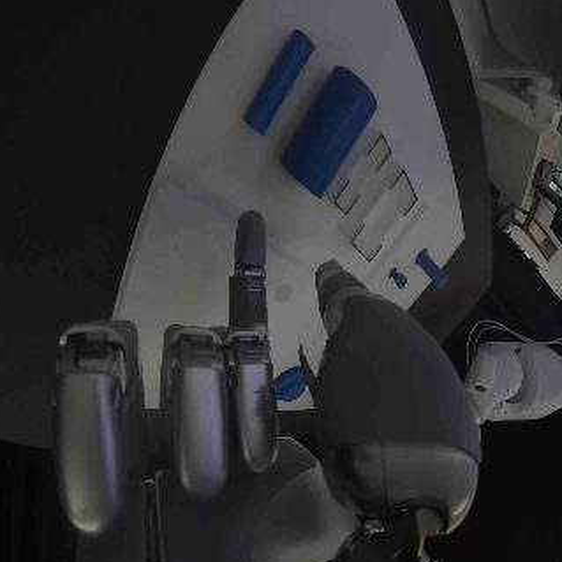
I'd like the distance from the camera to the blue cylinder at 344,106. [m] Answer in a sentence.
The camera sees the blue cylinder at 344,106 at a depth of 0.111 metres.
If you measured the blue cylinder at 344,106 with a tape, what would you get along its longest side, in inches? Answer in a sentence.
Along its longest axis, the blue cylinder at 344,106 measures 2.4 inches.
